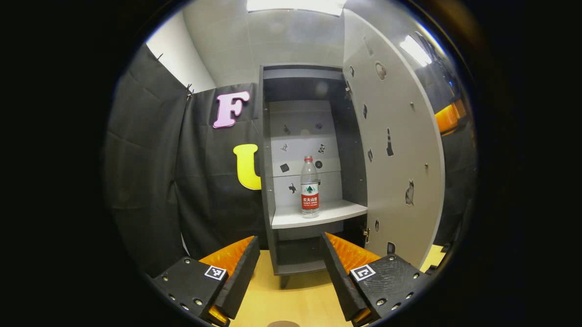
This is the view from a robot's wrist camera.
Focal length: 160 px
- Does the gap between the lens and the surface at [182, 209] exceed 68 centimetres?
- yes
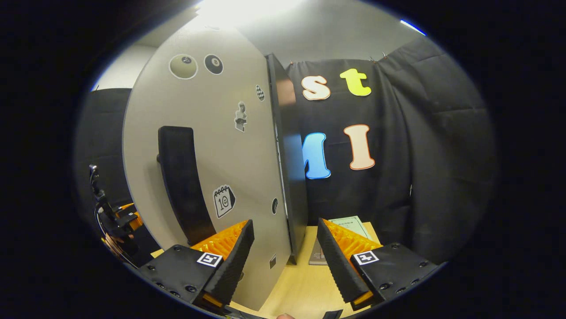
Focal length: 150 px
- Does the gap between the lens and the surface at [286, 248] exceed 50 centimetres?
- no
